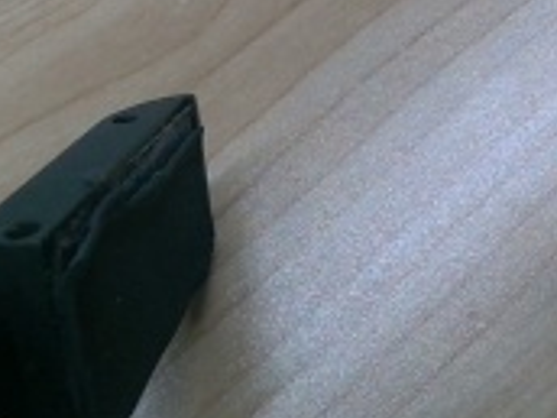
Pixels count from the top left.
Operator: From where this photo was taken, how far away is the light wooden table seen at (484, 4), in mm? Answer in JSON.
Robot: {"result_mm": 116}
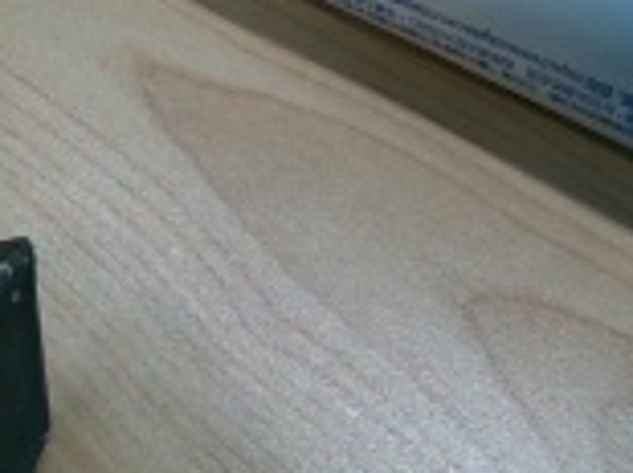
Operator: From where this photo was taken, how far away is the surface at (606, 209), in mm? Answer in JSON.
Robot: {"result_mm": 116}
